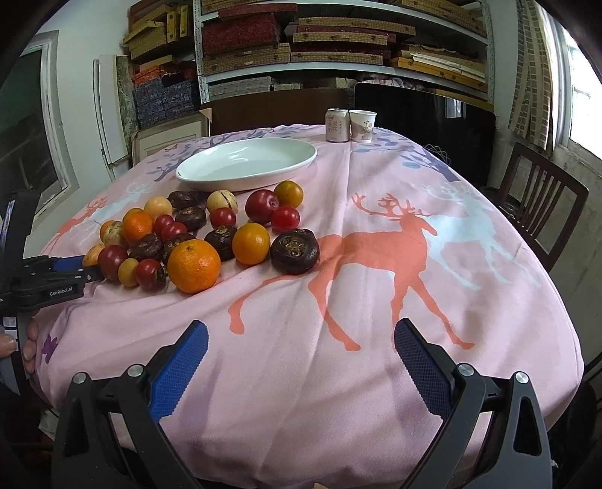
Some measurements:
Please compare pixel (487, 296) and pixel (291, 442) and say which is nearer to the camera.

pixel (291, 442)

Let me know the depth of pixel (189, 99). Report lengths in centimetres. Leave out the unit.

115.6

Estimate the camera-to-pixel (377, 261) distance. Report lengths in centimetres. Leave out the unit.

19.5

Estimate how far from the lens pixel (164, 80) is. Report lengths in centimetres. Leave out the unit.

106.7

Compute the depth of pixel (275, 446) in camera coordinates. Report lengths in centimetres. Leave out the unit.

8.5

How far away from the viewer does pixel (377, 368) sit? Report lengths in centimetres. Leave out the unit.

12.3

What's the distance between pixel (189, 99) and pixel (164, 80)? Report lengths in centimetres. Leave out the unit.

30.3

